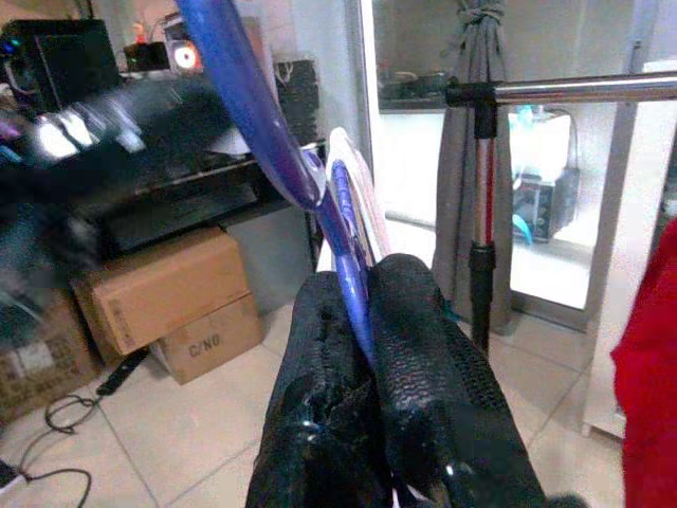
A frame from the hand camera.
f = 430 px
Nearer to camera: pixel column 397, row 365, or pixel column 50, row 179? pixel column 397, row 365
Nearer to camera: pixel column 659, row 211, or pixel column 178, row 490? pixel column 659, row 211
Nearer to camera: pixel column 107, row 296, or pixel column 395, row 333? pixel column 395, row 333
